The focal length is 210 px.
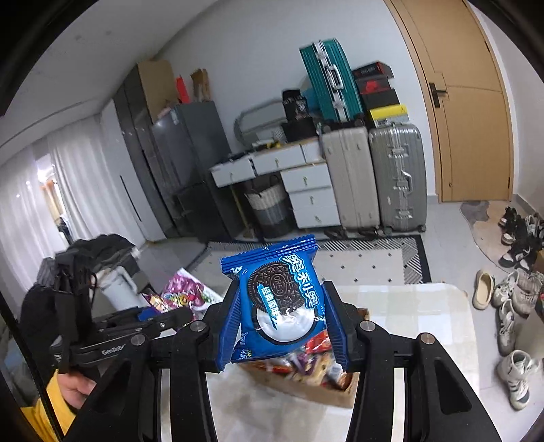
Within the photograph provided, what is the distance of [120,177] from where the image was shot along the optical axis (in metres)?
2.673

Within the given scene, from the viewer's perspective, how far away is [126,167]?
2504 millimetres

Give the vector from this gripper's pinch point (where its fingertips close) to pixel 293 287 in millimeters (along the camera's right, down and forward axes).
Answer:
(5, -10, -24)

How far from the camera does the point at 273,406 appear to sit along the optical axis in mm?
299

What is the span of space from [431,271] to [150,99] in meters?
3.260

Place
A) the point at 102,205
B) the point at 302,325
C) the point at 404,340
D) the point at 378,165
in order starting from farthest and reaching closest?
1. the point at 102,205
2. the point at 378,165
3. the point at 302,325
4. the point at 404,340

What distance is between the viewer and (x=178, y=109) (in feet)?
5.304

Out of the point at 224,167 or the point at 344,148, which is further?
the point at 224,167

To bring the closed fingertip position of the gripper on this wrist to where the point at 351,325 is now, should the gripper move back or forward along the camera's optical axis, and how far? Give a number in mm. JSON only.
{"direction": "back", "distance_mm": 55}

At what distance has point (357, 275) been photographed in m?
1.343

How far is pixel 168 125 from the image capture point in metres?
1.793

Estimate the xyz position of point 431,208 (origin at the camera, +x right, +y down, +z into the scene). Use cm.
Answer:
(152.7, -26.8, 171.4)

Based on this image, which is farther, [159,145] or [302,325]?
[159,145]

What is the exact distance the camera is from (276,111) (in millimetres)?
1830

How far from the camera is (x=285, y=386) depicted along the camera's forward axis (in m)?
0.299

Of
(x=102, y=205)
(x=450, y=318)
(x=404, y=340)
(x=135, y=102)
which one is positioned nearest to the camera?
(x=404, y=340)

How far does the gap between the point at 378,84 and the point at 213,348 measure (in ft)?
5.580

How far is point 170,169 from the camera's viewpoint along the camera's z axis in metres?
2.131

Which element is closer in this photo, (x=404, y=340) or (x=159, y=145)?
(x=404, y=340)

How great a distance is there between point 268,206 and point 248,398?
1724 mm

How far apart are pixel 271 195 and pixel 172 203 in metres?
1.441

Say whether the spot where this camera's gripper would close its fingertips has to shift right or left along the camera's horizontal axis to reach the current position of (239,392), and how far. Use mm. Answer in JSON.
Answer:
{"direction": "left", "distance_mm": 88}

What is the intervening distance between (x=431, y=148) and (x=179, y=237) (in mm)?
3284

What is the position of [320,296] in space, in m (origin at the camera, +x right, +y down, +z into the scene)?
(0.020, 0.031, 0.103)

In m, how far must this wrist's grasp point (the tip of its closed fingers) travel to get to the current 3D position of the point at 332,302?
0.044

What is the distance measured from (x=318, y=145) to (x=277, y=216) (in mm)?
827

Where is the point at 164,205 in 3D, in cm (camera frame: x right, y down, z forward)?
(-162.6, -41.0, 256.6)
